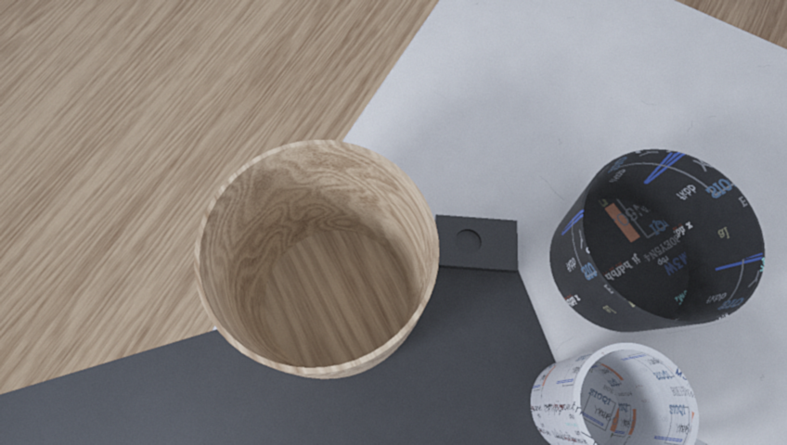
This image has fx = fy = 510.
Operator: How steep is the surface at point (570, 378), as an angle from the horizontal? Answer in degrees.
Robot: 90 degrees
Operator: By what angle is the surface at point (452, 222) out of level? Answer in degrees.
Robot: 0 degrees
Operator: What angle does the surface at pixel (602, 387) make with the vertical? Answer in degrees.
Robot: 90 degrees
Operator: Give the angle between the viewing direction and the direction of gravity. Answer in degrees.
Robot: 20 degrees
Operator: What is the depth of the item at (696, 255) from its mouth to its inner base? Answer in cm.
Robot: 8 cm
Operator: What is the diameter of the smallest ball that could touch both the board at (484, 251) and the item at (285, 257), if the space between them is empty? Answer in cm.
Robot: 2 cm
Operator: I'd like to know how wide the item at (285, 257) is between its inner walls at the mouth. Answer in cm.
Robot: 13 cm
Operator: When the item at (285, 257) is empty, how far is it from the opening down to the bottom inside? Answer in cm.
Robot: 14 cm
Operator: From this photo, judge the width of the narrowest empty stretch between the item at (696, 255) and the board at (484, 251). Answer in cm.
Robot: 3 cm
